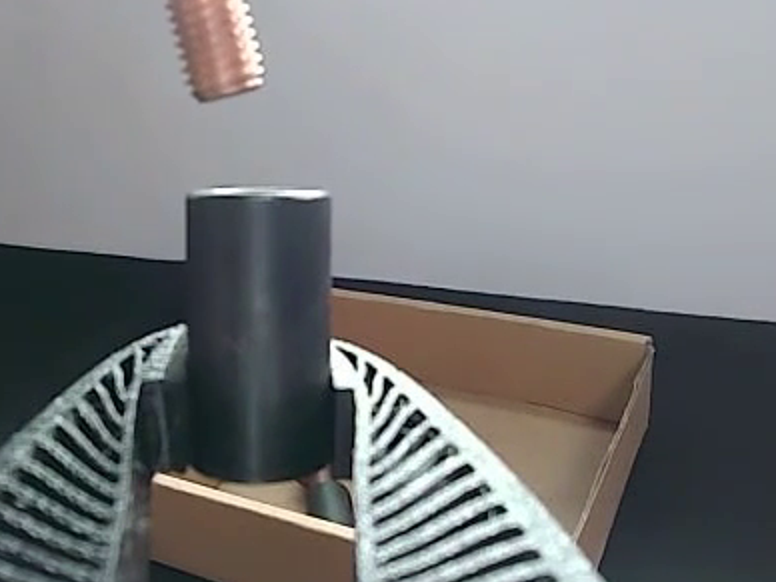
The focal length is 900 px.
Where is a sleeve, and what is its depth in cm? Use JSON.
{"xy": [259, 323], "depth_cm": 11.5}
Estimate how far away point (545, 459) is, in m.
0.36
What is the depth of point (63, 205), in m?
0.69
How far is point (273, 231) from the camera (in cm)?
11.4
